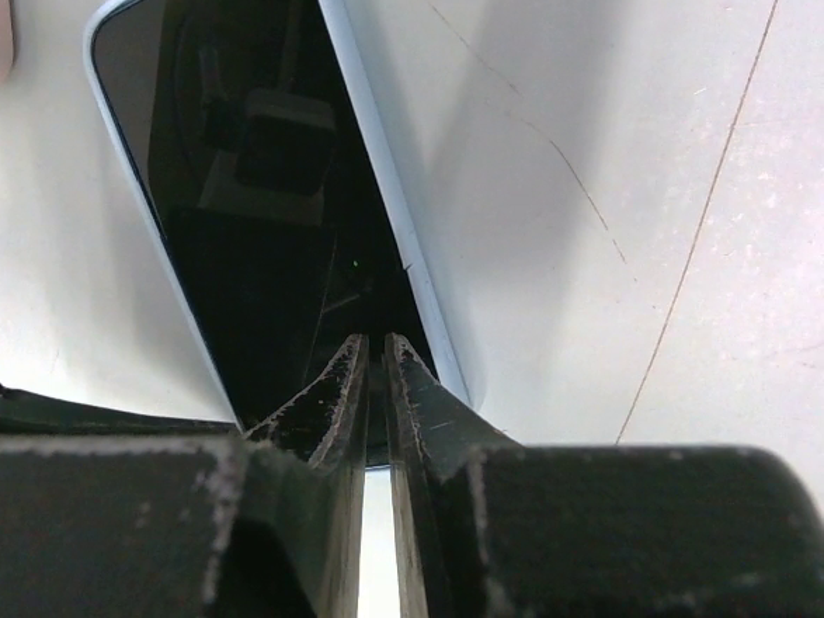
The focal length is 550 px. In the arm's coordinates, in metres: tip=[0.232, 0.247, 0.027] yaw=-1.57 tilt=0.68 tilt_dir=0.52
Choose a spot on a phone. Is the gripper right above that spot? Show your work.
Phone: pixel (229, 80)
Going straight down, the gripper lands at: (384, 339)
Offset right in the image ≈ -0.043 m
Offset up in the image ≈ 0.069 m
Image right, in the arm's axes = (cos(yaw), sin(yaw)) = (cos(-1.57), sin(-1.57)) = (0.001, -1.000)
Image up, in the arm's axes = (-sin(yaw), cos(yaw)) = (1.000, 0.001)
Move = offset right × image right + offset up × image up = -0.043 × (0.001, -1.000) + 0.069 × (1.000, 0.001) = (0.069, 0.043) m
New position = tip + move = (0.232, 0.247) + (0.069, 0.043) = (0.301, 0.290) m
Distance to move = √(0.069² + 0.043²) = 0.081 m
Lined up (within 0.02 m)? 0.081 ≥ 0.02, so no
